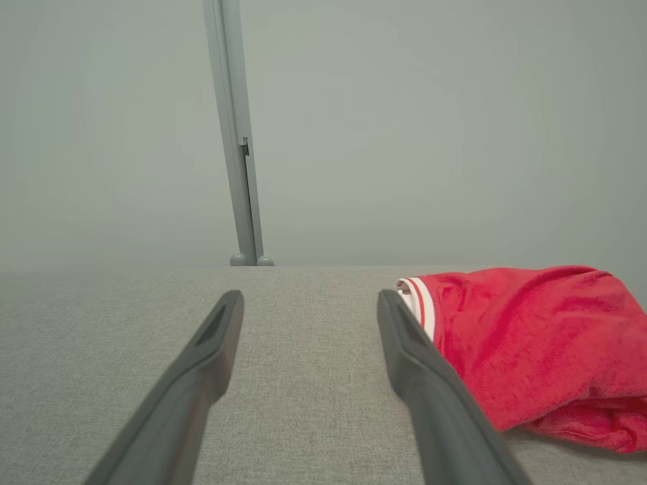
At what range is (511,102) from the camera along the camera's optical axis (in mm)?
631

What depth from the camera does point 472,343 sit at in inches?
9.91

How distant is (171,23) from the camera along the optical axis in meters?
0.609

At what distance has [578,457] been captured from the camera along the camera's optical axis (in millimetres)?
213

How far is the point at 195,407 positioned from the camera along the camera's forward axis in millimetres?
66

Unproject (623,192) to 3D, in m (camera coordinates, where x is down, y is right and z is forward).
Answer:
(-0.099, 0.588, 0.683)

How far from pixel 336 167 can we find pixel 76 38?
549 mm

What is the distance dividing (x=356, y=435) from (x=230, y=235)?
622mm

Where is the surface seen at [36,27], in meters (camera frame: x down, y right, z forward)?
(-0.409, -0.544, 0.604)

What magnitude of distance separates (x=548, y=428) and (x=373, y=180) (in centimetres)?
54.3

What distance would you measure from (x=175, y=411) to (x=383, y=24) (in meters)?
0.677

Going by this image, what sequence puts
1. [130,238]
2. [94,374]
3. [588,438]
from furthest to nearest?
[130,238] > [94,374] > [588,438]

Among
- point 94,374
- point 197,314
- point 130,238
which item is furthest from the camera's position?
point 130,238

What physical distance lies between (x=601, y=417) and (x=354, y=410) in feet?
0.545

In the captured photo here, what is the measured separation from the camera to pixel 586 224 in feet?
2.337

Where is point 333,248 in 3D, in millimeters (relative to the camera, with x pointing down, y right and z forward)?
(13, 19, 759)

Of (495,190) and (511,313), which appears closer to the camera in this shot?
(511,313)

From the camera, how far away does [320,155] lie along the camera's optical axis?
68.1cm

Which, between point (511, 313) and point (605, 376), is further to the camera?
point (511, 313)

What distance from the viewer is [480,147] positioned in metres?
0.662

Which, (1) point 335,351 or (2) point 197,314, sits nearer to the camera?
(1) point 335,351

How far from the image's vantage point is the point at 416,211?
71.6 cm

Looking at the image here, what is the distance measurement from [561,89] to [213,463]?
764 mm
